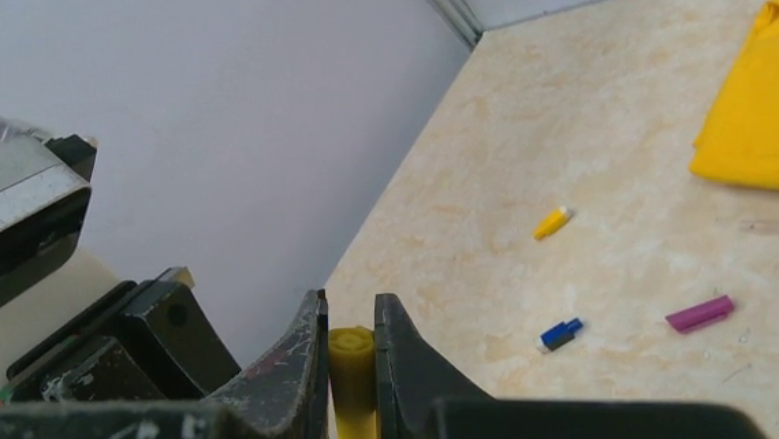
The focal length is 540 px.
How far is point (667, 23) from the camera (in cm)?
56.0
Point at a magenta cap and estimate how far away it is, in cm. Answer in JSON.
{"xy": [715, 309], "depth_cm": 35.5}
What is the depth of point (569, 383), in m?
0.410
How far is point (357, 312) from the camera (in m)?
0.653
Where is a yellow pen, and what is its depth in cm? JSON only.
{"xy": [559, 216], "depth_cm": 49.8}
